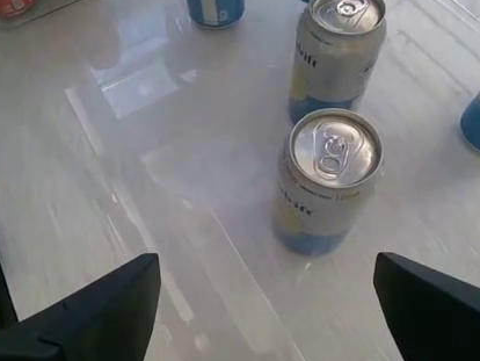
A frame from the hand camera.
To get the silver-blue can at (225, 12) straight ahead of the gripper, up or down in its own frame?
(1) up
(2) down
(1)
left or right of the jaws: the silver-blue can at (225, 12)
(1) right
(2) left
(2)
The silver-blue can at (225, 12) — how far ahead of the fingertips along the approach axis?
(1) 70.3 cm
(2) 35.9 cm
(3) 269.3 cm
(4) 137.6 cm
(2)
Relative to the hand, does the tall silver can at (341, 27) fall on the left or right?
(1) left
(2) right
(2)
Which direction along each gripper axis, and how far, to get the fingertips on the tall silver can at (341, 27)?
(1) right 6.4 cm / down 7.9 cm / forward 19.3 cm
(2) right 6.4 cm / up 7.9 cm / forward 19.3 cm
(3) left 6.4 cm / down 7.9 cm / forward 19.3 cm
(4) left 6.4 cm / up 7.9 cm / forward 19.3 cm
(2)
